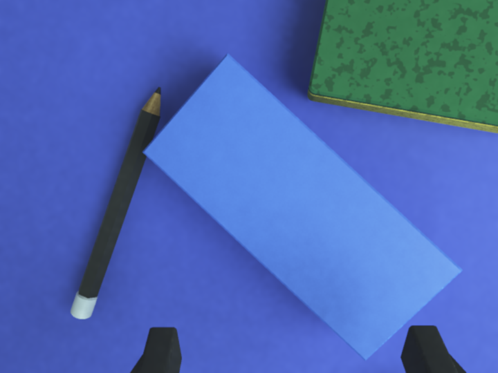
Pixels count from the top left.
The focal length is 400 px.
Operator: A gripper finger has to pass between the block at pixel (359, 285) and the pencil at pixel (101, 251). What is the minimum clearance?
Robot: Approx. 0.7 centimeters.
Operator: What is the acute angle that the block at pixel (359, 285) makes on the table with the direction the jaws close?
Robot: Approx. 44 deg.
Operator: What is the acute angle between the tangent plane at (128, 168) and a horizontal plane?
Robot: Approx. 1 deg.
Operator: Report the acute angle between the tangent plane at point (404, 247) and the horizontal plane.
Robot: Approx. 0 deg.
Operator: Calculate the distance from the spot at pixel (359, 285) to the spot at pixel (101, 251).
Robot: Approx. 12.4 centimeters.
